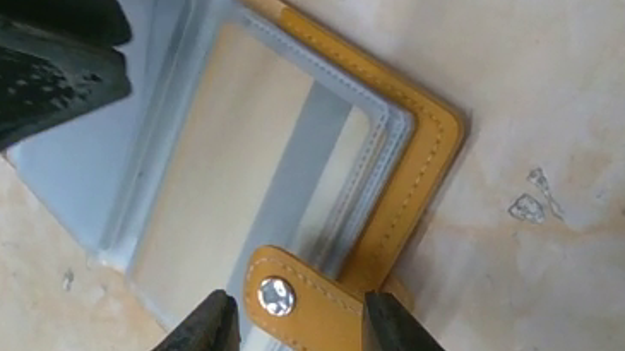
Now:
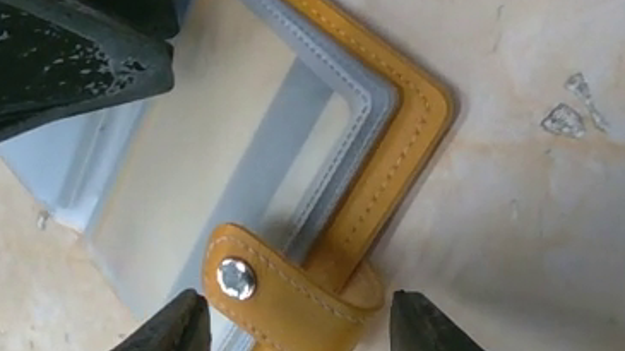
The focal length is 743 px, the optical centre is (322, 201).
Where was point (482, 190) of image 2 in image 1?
[459, 266]
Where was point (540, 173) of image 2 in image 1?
[508, 252]
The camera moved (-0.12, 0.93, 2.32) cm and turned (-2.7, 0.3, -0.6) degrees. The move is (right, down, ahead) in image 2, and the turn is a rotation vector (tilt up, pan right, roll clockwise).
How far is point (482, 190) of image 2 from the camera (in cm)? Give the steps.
In image 1: (459, 266)
Lens distortion: small
With the camera's turn undone = (459, 266) rotated by (2.7, -0.3, 0.6) degrees = (454, 232)
Parallax in y = 232 - 190 = 42 px
Pixels from centre = 232 - 201 = 31 px
Depth = (focal length * move down - pixels from centre * move ahead) / parallax = (743 * 0.93 - 31 * 2.32) / 42 = (690.99 - 71.92) / 42 = 619.07 / 42 = 14.7 cm
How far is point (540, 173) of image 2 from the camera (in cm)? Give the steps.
In image 1: (508, 252)
Lens distortion: small
With the camera's turn undone = (508, 252) rotated by (2.7, -0.3, 0.6) degrees = (503, 219)
Parallax in y = 219 - 173 = 46 px
Pixels from centre = 219 - 201 = 18 px
Depth = (focal length * move down - pixels from centre * move ahead) / parallax = (743 * 0.93 - 18 * 2.32) / 46 = (690.99 - 41.76) / 46 = 649.23 / 46 = 14.1 cm
